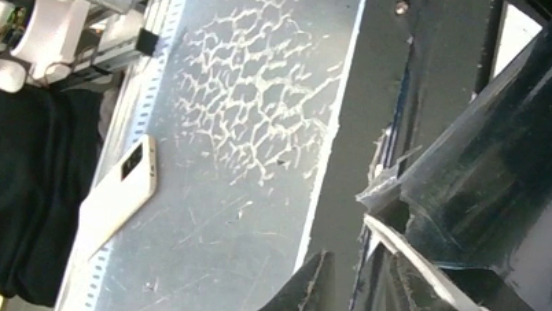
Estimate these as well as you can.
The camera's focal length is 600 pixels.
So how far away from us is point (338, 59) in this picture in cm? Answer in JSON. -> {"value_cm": 47.2}
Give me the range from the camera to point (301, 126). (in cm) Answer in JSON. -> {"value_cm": 48.2}
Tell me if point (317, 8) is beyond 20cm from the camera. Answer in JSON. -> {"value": true}
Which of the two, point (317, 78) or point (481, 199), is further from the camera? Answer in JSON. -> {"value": "point (317, 78)"}
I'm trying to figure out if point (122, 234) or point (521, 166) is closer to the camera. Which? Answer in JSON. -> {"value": "point (521, 166)"}
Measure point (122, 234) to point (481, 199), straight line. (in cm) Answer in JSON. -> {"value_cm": 62.1}
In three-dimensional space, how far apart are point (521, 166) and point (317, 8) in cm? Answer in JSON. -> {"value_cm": 42.6}
